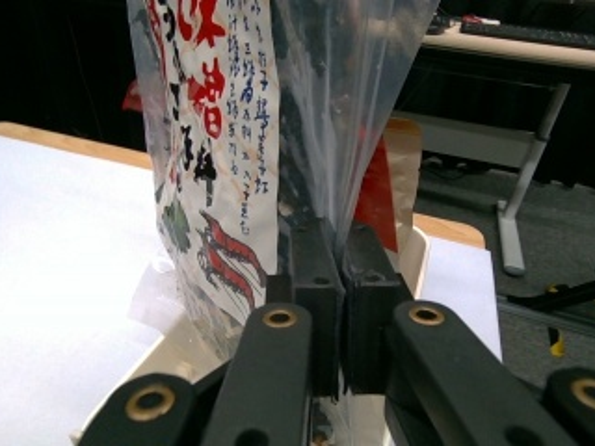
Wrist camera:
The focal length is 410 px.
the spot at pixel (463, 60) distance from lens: 43.5 inches.
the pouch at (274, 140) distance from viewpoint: 4.3 inches.
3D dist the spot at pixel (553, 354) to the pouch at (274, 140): 54.1 inches.
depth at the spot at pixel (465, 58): 43.3 inches.
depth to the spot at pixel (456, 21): 52.4 inches.
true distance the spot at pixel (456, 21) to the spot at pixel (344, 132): 58.7 inches.
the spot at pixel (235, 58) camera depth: 4.3 inches.
